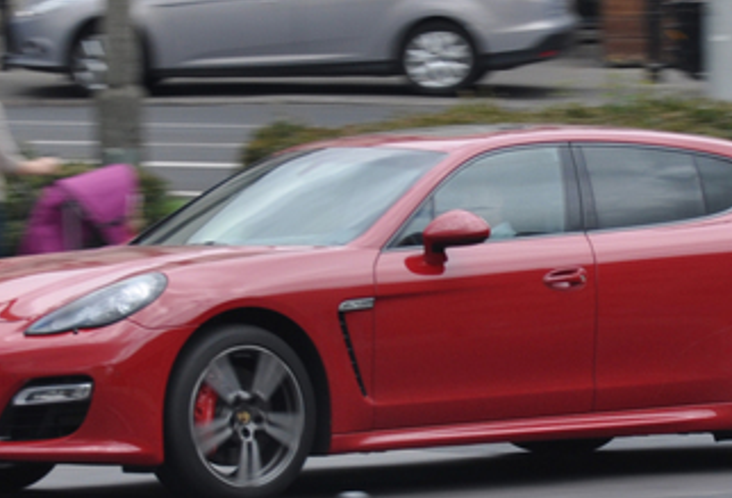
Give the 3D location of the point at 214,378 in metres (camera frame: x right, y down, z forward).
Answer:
(-0.52, 0.44, 14.85)

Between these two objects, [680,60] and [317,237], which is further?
[680,60]

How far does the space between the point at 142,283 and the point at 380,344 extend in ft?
3.26

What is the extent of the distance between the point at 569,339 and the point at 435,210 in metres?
0.71

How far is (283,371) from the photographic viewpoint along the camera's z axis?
49.4 feet

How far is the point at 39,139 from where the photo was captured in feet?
120

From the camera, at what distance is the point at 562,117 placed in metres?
26.1

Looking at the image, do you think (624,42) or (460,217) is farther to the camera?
(624,42)

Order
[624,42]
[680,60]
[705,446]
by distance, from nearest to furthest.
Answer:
[705,446] < [680,60] < [624,42]

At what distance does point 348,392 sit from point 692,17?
2591 centimetres

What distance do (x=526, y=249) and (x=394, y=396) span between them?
0.93 metres

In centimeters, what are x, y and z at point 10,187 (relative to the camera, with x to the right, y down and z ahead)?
(-191, -33, 2330)

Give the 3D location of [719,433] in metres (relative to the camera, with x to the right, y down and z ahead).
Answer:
(1.39, 0.72, 17.06)

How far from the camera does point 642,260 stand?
54.0 ft

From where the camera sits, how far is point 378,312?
606 inches

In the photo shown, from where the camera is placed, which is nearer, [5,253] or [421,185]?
[421,185]

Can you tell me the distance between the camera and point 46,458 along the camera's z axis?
14570 mm

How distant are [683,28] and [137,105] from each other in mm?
17748

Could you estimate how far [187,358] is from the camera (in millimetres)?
14736

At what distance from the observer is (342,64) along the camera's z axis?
143 ft

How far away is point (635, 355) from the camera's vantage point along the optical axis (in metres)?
16.4

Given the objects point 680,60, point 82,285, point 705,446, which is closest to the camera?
point 82,285

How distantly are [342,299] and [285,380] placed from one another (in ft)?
1.30
